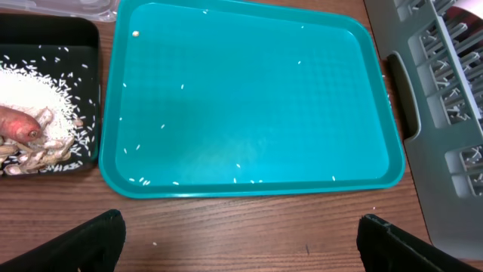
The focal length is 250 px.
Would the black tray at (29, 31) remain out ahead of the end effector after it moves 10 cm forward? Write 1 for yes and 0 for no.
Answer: 1
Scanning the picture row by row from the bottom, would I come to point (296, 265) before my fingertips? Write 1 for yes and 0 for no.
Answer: 1.
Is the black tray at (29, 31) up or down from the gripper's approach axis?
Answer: Move up.
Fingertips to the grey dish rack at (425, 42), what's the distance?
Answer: That's about 429 mm.
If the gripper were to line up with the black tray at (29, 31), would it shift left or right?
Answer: Left, as far as I can tell.
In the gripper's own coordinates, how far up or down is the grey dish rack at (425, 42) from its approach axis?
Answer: It's 38 mm up in the gripper's frame.
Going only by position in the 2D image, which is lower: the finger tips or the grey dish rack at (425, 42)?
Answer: In the 2D image, the finger tips appear lower than the grey dish rack at (425, 42).
